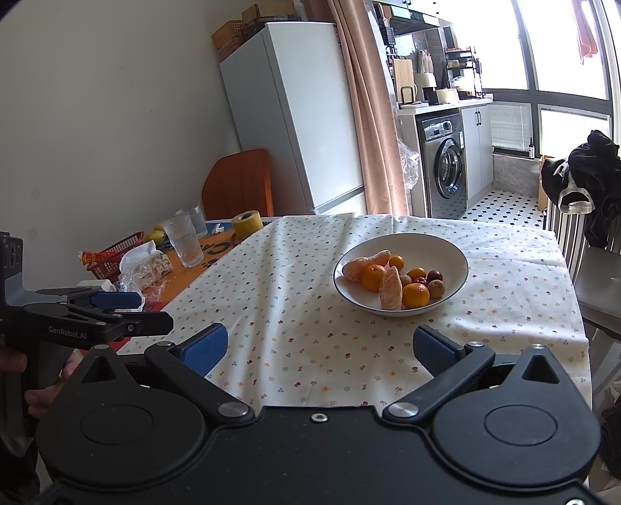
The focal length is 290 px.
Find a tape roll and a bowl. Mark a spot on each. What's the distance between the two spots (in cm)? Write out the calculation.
Tape roll: at (247, 223), depth ≈ 74.1 cm
Bowl: at (427, 251), depth ≈ 46.6 cm
Gap in the image plane ≈ 38.0 cm
Depth gap = 74.1 - 46.6 = 27.5 cm
Straight-line distance = √(gap in the image plane² + depth gap²) = √(38.0² + 27.5²) = 46.9 cm
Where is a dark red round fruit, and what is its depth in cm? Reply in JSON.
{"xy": [434, 276], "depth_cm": 40.4}
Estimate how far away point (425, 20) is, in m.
1.500
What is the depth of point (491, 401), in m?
0.053
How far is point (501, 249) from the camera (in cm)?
44.9
